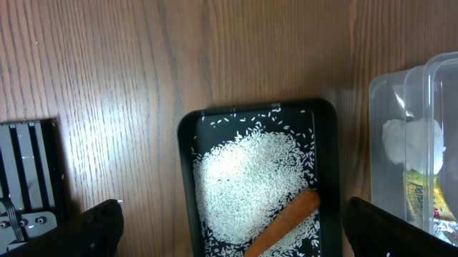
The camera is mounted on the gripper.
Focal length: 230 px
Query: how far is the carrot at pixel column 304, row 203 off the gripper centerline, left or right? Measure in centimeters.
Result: Right: 10 cm.
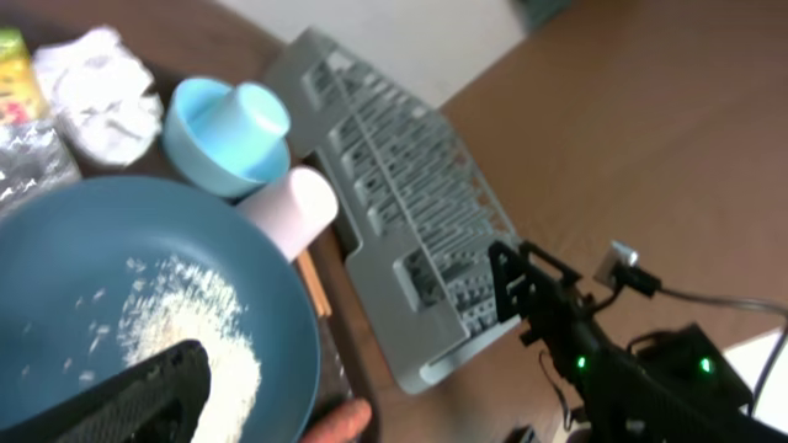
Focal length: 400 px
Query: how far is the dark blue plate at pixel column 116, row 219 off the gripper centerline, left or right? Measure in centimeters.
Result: Left: 18 cm.
